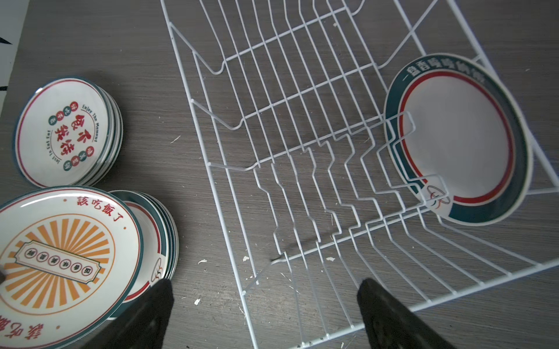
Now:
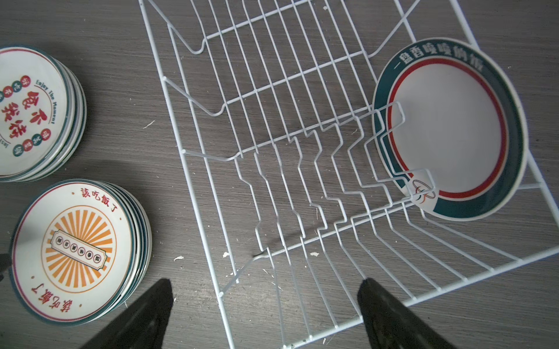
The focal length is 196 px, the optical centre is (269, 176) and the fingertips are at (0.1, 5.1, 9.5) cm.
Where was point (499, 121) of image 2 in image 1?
[505, 129]
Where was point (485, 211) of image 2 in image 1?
[497, 216]
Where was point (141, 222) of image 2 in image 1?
[170, 228]
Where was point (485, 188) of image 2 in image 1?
[497, 192]
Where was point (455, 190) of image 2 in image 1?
[469, 195]
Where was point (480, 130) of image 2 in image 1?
[488, 138]
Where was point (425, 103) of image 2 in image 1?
[434, 113]
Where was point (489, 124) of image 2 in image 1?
[495, 132]
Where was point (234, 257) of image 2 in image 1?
[254, 261]
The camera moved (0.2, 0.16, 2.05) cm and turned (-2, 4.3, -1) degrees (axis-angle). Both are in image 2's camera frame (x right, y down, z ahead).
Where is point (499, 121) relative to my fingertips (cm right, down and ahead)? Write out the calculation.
Match in image 1: (505, 129)
Lens distortion: small
Corrected for the turn = (505, 129) rotated by (2, -4.3, 1) degrees = (474, 130)
Disparity in x = 474 - 499 = -25 px
Pixels from centre = 474 - 269 = 205 px
Depth = (focal length * move right - pixels from centre * move ahead) / disparity = (196 * 0.2 - 205 * 2.05) / (-25) = (39.2 - 420.25) / (-25) = -381.05 / (-25) = 15.2 cm
Right of the camera: about 18.0 cm
Down from the camera: about -4.0 cm
From the fingertips = (right, down, depth) - fingertips = (18.0, -4.0, 15.2) - (0.1, 5.1, 9.5) = (17.9, -9.1, 5.7) cm
Between the fingers? no
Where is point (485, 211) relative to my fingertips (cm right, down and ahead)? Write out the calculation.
Match in image 1: (497, 216)
Lens distortion: small
Corrected for the turn = (497, 216) rotated by (2, -4.3, 1) degrees = (463, 210)
Disparity in x = 463 - 485 = -22 px
Pixels from centre = 463 - 269 = 194 px
Depth = (focal length * move right - pixels from centre * move ahead) / disparity = (196 * 0.2 - 194 * 2.05) / (-22) = (39.2 - 397.7) / (-22) = -358.5 / (-22) = 16.3 cm
Right of the camera: about 18.1 cm
Down from the camera: about 2.8 cm
From the fingertips = (right, down, depth) - fingertips = (18.1, 2.8, 16.3) - (0.1, 5.1, 9.5) = (18.0, -2.3, 6.8) cm
Between the fingers? no
